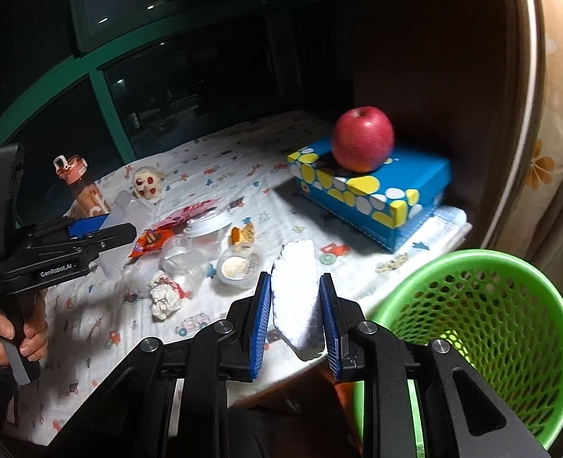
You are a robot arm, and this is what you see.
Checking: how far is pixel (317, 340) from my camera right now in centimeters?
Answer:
approx. 10.3 cm
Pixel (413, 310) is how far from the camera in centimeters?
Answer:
approx. 24.4 cm
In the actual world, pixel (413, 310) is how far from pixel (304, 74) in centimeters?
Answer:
approx. 81.7 cm
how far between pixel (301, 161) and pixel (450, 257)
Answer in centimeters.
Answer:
approx. 25.9 cm
